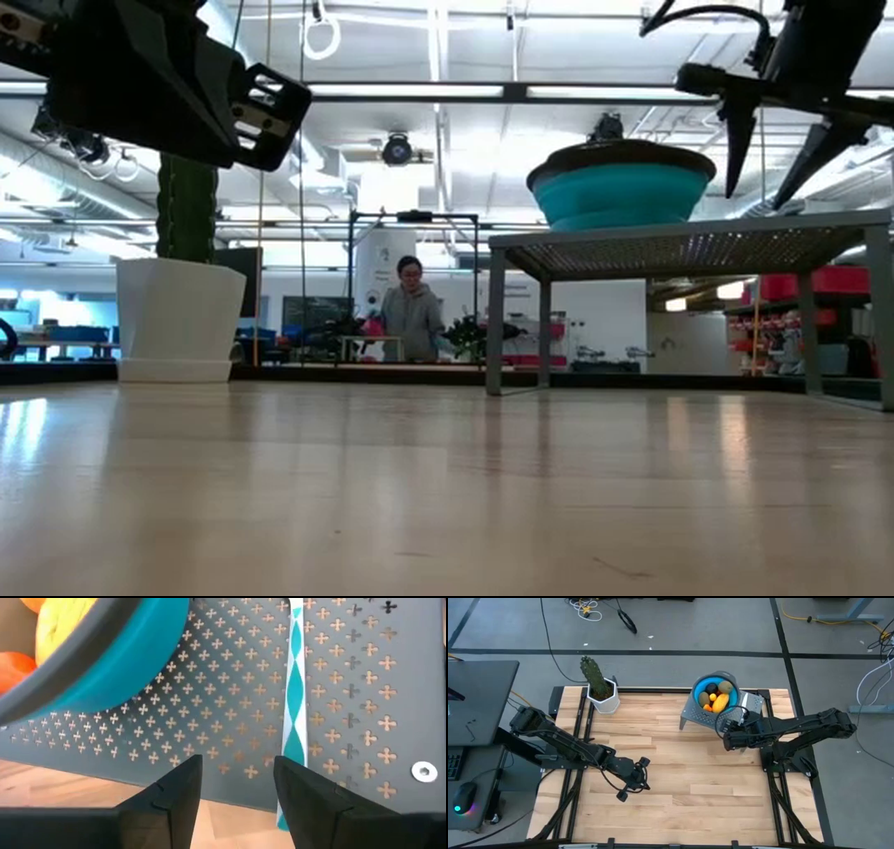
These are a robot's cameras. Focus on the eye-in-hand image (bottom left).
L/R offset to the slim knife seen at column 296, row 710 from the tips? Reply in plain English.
The lateral shift required before the jaws line up with the slim knife seen at column 296, row 710 is 3.1 cm right.
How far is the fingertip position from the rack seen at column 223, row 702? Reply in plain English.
The straight-line distance between the gripper tips and the rack seen at column 223, row 702 is 4.6 cm.
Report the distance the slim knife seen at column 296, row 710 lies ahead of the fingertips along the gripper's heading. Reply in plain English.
Along the tool axis, the slim knife seen at column 296, row 710 sits beyond the tool tip by 2.4 cm.
